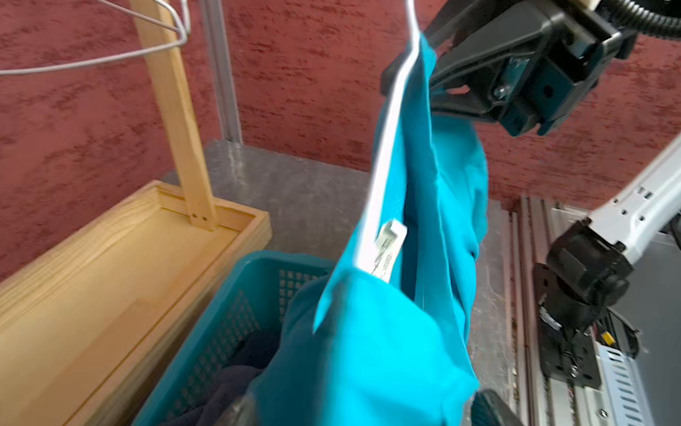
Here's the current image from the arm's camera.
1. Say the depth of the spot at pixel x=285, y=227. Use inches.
Roughly 26.0 inches.
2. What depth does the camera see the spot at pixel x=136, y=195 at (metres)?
It's roughly 0.631 metres from the lens.
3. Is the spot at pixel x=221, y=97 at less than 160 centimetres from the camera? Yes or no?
yes
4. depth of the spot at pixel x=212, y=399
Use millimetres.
315 millimetres or so.
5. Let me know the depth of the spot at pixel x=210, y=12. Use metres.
About 0.775 metres.
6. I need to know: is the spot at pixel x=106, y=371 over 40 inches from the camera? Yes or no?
no
